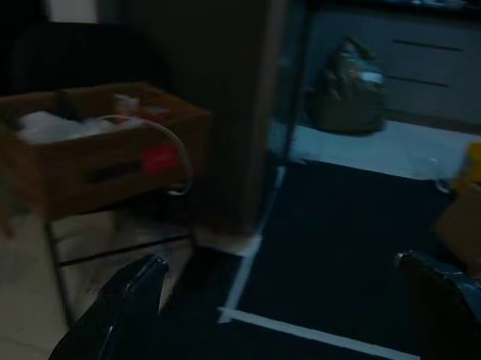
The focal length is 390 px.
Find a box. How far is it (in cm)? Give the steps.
Location: (72, 177)
Edges: (1, 165), (209, 113)
Size in the image = √((209 - 1)² + (165 - 113)²) = 214 px
Physical size ≈ 49.3 cm
Distance = focal length × physical size / size in the image = 390 × 49.3 / 214 = 89.8 cm
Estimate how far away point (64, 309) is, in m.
1.043
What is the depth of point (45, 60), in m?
1.018
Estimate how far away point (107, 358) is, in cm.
7.0
